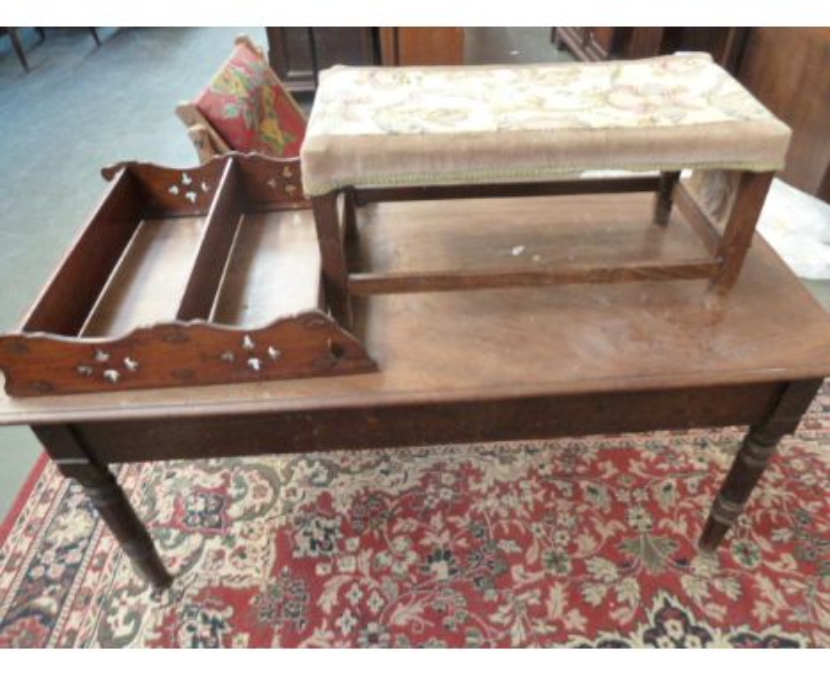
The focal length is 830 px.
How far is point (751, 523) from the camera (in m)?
1.855
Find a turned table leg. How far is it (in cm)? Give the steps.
Location: (754, 459)
Edges: (701, 548), (806, 381)
Size in pixels = √((806 − 701)² + (548 − 381)²) = 197 px
Actual size ≈ 36.3 cm
Distance from the camera = focal length × actual size / size in pixels = 830 × 36.3 / 197 = 152.9 cm
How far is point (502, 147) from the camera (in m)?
1.286
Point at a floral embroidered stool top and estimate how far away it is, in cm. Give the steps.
Location: (532, 121)
Edges: (309, 128), (784, 124)
Size in pixels = √((784 − 309)² + (128 − 124)²) = 475 px
Actual size ≈ 75.3 cm
Distance from the camera = focal length × actual size / size in pixels = 830 × 75.3 / 475 = 131.6 cm
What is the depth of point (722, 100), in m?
1.373
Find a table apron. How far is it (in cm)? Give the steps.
Location: (428, 426)
Edges: (82, 442), (774, 404)
Size in pixels = √((774 − 82)² + (442 − 404)²) = 693 px
Actual size ≈ 118.5 cm
Distance from the camera = focal length × actual size / size in pixels = 830 × 118.5 / 693 = 141.9 cm
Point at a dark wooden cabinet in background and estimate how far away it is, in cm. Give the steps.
Location: (318, 52)
Edges: (268, 59), (378, 43)
Size in pixels = √((378 − 268)² + (59 − 43)²) = 111 px
Actual size ≈ 51.3 cm
Distance from the camera = focal length × actual size / size in pixels = 830 × 51.3 / 111 = 383.6 cm
